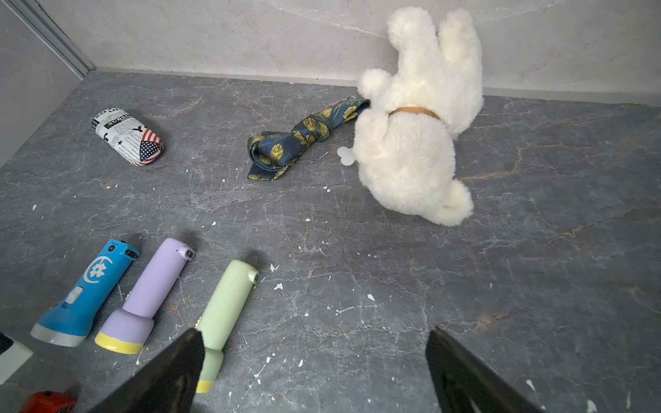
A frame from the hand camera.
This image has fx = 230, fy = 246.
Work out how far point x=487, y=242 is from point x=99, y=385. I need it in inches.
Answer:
approximately 18.7 inches
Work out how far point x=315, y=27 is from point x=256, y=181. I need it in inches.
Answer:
approximately 10.5 inches
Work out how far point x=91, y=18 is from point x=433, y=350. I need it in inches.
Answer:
approximately 30.2 inches
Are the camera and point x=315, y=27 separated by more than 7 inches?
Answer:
yes
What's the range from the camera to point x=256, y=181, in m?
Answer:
approximately 0.355 metres
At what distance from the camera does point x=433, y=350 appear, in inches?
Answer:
approximately 3.6 inches
